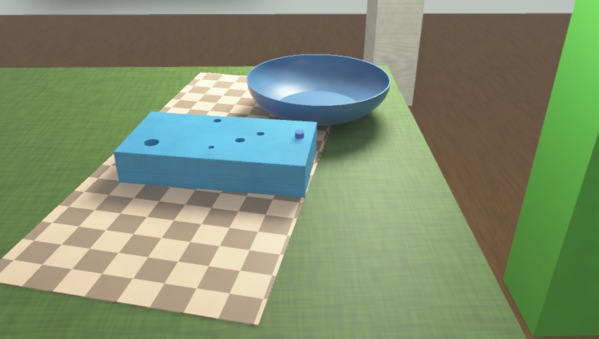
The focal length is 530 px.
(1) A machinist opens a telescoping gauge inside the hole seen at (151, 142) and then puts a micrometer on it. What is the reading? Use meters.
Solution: 0.02 m
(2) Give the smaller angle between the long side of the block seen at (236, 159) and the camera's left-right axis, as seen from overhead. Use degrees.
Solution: 8 degrees
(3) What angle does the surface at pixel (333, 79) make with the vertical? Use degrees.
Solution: 51 degrees
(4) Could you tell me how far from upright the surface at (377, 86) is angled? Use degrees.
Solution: 37 degrees
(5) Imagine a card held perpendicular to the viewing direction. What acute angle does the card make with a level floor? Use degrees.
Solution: 60 degrees
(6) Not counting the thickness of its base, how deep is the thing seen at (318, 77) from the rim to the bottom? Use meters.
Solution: 0.05 m
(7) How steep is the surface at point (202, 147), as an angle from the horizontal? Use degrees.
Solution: 0 degrees
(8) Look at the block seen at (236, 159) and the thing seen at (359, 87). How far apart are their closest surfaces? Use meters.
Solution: 0.02 m
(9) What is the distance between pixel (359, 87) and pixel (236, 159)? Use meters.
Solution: 0.31 m
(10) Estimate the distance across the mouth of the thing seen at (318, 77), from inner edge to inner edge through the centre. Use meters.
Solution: 0.20 m
